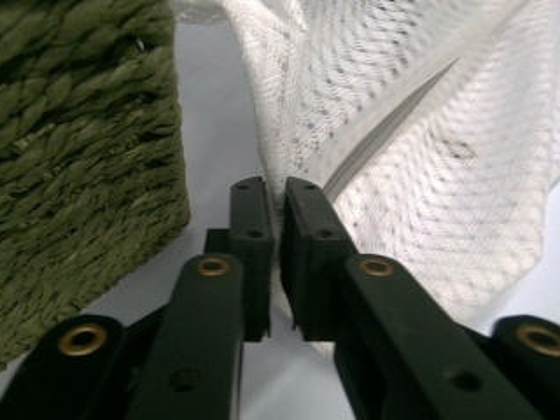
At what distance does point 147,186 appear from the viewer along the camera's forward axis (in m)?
0.090

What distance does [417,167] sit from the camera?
175mm

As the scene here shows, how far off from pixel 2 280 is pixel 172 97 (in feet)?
0.183

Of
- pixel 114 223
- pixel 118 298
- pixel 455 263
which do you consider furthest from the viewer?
pixel 455 263

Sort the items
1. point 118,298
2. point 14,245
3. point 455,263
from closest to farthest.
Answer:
point 14,245 < point 118,298 < point 455,263

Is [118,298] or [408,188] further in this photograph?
[408,188]

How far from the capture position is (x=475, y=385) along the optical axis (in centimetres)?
5.0

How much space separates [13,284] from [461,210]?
166mm

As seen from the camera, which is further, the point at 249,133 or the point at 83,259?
the point at 249,133

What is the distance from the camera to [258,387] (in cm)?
12.8

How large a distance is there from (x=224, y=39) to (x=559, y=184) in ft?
0.555

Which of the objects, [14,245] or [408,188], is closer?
[14,245]

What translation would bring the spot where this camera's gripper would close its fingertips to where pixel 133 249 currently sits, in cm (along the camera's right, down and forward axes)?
(-4.6, 1.0, 0.5)

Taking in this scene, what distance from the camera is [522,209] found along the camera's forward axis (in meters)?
0.174

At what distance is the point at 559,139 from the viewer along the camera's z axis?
0.199m

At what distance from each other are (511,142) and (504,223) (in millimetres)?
44

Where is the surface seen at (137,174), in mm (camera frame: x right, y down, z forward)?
(-32, -8, 82)

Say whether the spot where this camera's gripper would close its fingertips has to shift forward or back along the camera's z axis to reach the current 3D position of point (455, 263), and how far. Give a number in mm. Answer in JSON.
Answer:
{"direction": "forward", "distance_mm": 43}

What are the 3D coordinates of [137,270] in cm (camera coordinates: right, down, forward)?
(-5.1, 2.2, 13.2)

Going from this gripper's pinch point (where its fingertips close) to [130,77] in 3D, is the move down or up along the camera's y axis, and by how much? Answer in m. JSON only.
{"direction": "up", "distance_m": 0.022}

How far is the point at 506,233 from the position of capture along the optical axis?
0.547ft

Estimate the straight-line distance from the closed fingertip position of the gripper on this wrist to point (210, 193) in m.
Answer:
0.046

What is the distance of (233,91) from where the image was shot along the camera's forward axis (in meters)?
0.168

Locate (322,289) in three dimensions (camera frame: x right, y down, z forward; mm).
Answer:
(9, 17, 81)

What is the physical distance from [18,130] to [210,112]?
0.117 meters

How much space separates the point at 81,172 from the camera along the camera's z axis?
6.8cm
